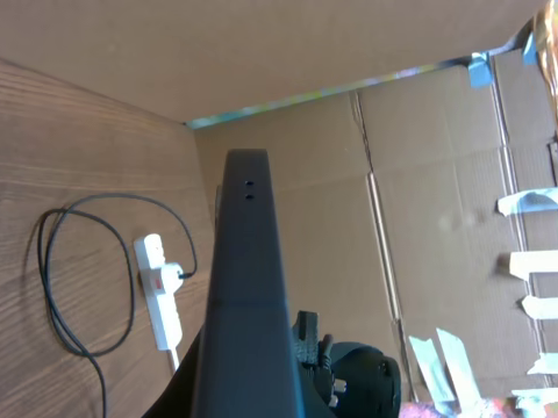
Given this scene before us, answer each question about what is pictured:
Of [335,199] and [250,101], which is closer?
[250,101]

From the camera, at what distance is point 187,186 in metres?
0.918

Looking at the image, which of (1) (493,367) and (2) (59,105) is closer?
(2) (59,105)

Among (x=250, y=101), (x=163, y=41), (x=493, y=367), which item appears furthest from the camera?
(x=493, y=367)

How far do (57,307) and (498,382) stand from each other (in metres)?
1.006

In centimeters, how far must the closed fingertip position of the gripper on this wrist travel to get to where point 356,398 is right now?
21.2

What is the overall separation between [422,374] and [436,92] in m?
0.701

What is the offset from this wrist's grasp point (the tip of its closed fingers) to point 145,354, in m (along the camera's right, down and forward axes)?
(-0.216, 0.212, 0.523)

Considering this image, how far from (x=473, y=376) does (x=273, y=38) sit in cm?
92.4

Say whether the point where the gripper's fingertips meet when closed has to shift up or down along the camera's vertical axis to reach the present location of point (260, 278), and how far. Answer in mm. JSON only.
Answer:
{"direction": "up", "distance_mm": 19}

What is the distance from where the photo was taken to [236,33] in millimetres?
517

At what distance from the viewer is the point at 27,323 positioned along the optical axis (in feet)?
1.322

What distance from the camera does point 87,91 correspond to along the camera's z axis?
594 millimetres

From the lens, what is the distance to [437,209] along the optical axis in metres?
0.946

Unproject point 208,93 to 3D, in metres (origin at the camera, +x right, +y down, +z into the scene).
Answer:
(-0.142, -0.232, 0.748)

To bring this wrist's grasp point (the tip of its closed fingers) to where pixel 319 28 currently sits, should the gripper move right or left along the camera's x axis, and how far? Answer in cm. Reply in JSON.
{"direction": "right", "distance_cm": 6.7}

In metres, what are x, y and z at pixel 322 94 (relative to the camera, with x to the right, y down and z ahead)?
(0.106, -0.284, 0.949)

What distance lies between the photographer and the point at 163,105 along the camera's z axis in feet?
2.501

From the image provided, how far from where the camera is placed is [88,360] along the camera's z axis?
1.593 feet

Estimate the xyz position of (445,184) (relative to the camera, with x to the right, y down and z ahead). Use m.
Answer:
(0.398, -0.060, 0.939)

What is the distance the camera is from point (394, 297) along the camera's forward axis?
979 mm

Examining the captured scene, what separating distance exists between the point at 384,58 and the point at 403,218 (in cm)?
38.9

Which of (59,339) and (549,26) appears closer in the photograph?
(59,339)

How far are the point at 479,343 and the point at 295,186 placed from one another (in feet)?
1.945

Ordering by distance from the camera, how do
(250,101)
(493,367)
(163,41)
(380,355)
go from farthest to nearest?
(493,367) → (250,101) → (163,41) → (380,355)

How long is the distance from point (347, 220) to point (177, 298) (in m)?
0.466

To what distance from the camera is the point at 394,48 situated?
716 mm
